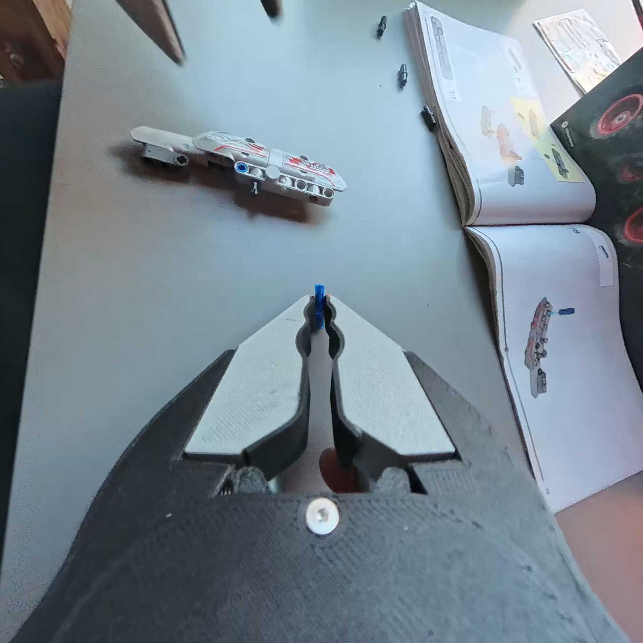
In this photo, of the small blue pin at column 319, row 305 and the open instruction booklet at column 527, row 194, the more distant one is the open instruction booklet.
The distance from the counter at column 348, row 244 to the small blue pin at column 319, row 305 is 0.062 m.
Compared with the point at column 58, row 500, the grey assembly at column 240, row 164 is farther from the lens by 0.038 m.
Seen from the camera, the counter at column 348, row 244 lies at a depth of 0.175 m.
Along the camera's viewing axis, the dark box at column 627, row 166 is 0.209 m out.
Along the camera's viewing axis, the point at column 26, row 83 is 0.763 m out.
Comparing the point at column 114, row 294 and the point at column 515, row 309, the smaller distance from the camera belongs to the point at column 114, row 294.
